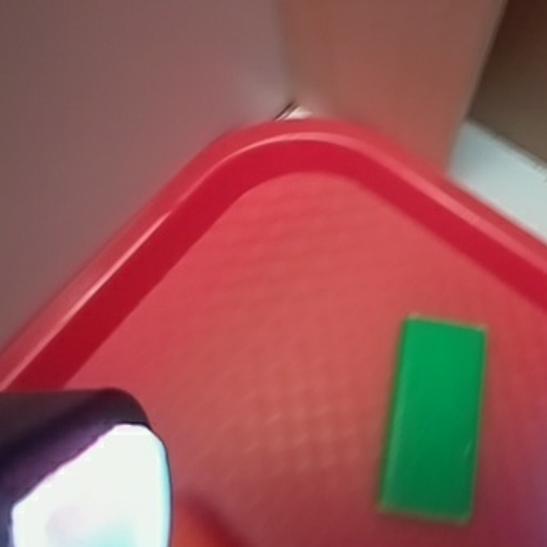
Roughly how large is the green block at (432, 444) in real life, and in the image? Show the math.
True size ≈ 6.1 cm
Edges: (424, 517), (448, 322)
Apparent size = √((448 - 424)² + (517 - 322)²) = 196 px
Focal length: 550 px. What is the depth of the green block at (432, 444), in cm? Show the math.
Distance from the camera = focal length × true size / apparent size = 550 × 6.1 / 196 = 17.1 cm
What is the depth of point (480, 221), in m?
0.19
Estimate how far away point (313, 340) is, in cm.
18.2
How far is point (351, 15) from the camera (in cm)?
16.9
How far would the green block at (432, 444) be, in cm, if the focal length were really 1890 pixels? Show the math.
Distance from the camera = focal length × true size / apparent size = 1890 × 6.1 / 196 = 58.8 cm
